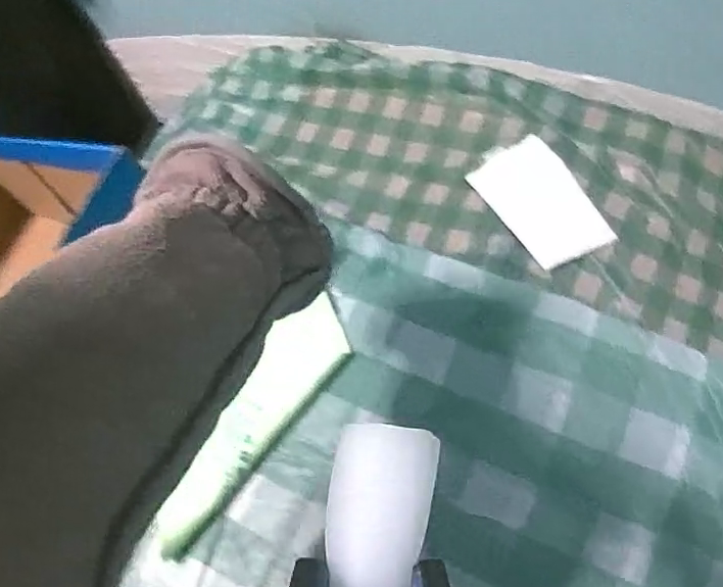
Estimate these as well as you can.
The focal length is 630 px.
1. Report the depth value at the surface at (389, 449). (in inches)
4.6 in
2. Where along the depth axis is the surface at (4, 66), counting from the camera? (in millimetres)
950 mm
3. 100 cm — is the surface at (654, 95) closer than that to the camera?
Yes
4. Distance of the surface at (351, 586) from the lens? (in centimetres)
10.8 cm
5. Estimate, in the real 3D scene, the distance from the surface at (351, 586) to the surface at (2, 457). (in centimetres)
9.9 cm
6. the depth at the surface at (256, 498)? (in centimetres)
32.9 cm
